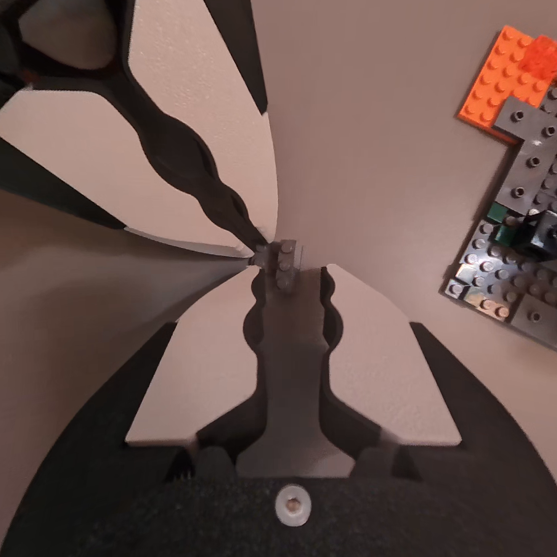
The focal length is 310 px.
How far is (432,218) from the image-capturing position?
0.148m

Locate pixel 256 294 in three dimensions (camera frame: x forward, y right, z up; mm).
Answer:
(114, -7, -6)

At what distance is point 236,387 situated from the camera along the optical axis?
7.4 centimetres

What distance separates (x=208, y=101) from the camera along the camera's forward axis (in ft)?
0.314

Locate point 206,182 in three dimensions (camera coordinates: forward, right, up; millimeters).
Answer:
(156, -34, 47)

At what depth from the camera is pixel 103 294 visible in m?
0.157

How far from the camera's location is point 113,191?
3.96 inches

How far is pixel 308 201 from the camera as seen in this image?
0.501ft

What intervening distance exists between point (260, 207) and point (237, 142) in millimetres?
26

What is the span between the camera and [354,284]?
0.111 metres

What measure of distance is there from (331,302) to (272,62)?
130 mm

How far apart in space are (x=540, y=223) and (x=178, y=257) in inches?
6.43

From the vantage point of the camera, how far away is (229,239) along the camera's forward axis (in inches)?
4.99

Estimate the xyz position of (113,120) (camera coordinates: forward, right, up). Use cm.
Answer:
(9.0, -4.6, 4.4)

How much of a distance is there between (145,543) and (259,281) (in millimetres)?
86

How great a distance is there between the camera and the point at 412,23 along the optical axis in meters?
0.153

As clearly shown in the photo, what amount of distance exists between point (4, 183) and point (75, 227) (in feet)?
0.243

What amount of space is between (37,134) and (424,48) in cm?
16.9
